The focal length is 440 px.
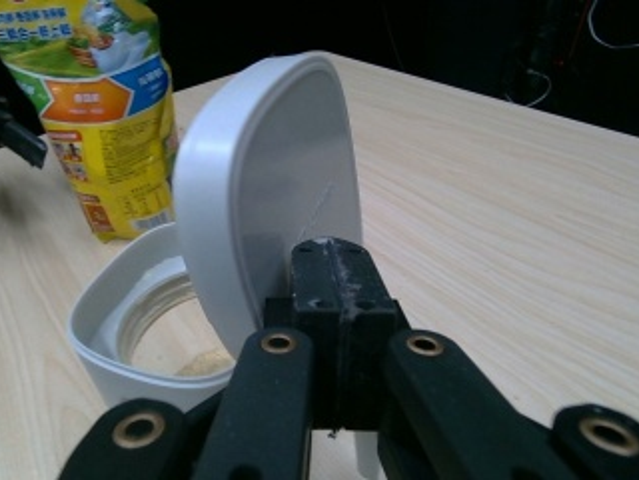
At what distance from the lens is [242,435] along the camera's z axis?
0.05m

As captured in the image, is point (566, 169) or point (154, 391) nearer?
point (154, 391)

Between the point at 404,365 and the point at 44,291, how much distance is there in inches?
12.22

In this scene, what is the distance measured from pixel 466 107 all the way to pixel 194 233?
50.1 centimetres

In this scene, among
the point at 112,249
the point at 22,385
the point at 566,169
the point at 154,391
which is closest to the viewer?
the point at 154,391

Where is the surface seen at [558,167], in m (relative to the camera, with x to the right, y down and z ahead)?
(0.215, -0.066, 0.412)

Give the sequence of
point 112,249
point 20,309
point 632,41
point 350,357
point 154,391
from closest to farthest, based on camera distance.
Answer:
point 350,357 → point 154,391 → point 20,309 → point 112,249 → point 632,41

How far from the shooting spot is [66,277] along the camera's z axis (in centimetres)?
30.5

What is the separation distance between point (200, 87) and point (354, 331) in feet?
1.98

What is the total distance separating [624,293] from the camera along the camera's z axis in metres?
0.29

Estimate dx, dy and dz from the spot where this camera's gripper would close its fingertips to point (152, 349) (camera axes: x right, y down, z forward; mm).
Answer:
(-101, 60, 143)

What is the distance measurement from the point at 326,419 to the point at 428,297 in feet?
0.72

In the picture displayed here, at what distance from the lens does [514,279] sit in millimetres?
301

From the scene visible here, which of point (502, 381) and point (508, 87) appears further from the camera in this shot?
point (508, 87)

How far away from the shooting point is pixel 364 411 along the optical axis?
0.08 m

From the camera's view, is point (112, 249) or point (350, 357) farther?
point (112, 249)

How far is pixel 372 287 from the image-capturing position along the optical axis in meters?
0.09

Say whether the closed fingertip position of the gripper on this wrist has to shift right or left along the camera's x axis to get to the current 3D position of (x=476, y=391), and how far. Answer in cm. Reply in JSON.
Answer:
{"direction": "right", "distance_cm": 2.2}

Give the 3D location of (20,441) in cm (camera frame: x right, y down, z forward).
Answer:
(-15.4, 10.4, 21.0)

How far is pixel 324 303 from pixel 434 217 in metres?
0.29

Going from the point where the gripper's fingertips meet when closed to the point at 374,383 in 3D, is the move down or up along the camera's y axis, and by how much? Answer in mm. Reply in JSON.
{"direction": "down", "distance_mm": 19}

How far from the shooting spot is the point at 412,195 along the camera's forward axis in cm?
38.0

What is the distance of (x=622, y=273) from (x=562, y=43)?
145.1 centimetres

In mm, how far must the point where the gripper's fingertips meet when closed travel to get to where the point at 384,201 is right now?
269

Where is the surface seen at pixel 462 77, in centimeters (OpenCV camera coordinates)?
(44.9, -51.7, 141.5)

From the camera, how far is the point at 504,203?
1.209ft

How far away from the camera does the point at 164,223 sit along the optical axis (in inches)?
12.91
